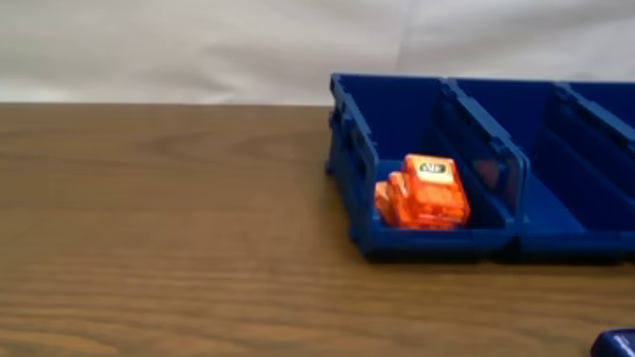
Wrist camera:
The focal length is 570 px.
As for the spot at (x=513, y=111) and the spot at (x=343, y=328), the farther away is the spot at (x=513, y=111).
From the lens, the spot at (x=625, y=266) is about 44 cm away.
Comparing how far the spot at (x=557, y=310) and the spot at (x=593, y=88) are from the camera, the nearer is the spot at (x=557, y=310).
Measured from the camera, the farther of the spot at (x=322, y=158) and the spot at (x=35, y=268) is the spot at (x=322, y=158).
